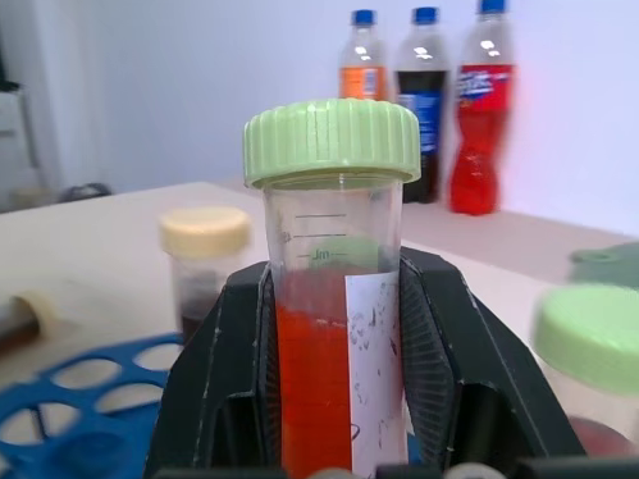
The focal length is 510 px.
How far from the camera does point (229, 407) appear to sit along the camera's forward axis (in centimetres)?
6.3

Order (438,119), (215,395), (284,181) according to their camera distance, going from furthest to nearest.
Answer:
(438,119) > (284,181) > (215,395)

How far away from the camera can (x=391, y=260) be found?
90mm

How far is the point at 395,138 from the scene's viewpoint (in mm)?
84

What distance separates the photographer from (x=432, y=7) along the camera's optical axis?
0.642 m

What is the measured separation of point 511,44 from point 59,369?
1.867 feet

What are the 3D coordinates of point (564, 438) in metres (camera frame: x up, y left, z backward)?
(-0.025, -0.031, -0.064)

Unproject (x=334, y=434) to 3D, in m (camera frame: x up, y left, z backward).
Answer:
(-0.034, -0.003, -0.088)

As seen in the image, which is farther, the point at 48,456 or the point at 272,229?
the point at 48,456

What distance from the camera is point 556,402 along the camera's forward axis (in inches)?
2.55

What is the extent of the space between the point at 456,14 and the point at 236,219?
54.2 cm

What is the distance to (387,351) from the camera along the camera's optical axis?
0.293 feet

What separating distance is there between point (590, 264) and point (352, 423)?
0.463 meters

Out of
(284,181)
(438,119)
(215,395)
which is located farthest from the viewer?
(438,119)

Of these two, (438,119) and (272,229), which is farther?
(438,119)

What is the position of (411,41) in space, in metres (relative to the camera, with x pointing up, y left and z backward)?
(0.246, -0.114, -0.649)

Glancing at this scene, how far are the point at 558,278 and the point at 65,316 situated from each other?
40.5 cm

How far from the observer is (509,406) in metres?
0.064

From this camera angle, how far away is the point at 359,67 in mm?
698

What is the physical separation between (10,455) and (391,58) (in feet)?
2.140

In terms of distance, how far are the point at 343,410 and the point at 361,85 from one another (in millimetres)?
658

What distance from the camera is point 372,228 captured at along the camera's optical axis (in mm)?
86
